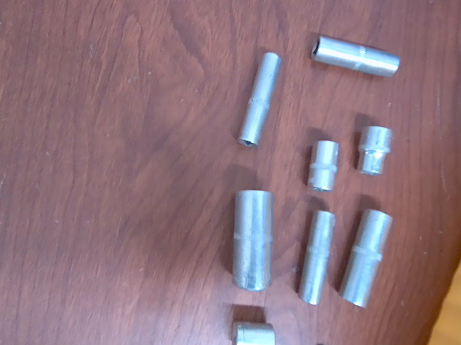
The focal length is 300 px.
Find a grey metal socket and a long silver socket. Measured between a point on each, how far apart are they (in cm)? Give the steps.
Grey metal socket: at (252, 220), depth ≈ 15.0 cm
Long silver socket: at (366, 256), depth ≈ 15.9 cm
Gap in the image plane ≈ 6.4 cm
Depth gap = 15.9 - 15.0 = 0.9 cm
Straight-line distance = √(gap in the image plane² + depth gap²) = √(6.4² + 0.9²) = 6.5 cm
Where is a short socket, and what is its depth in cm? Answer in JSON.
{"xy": [324, 155], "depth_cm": 16.0}
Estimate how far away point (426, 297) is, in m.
0.174
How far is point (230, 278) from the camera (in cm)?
16.5
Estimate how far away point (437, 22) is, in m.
0.182
